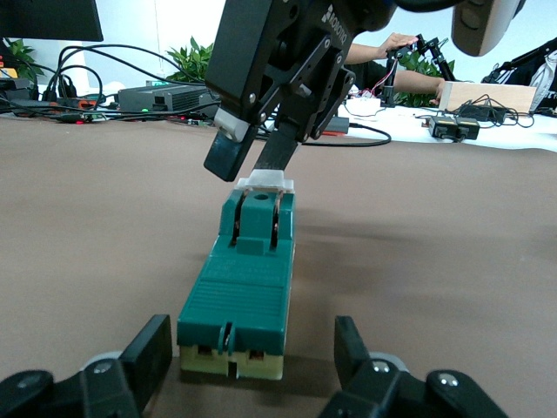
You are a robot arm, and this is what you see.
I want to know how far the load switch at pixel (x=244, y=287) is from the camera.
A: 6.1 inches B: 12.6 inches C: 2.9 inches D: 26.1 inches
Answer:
A
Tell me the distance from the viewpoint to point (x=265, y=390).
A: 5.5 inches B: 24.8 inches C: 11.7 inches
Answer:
A
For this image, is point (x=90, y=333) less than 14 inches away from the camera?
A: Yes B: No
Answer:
A
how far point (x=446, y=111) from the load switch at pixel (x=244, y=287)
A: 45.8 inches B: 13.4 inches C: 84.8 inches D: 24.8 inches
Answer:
A
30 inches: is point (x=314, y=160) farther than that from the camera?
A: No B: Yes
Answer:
A
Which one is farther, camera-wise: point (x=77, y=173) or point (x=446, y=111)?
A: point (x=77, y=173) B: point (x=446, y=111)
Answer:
B
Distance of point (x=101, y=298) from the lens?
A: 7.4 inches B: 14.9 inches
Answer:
A
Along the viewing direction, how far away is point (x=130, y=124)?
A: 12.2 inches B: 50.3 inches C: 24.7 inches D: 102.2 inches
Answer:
C
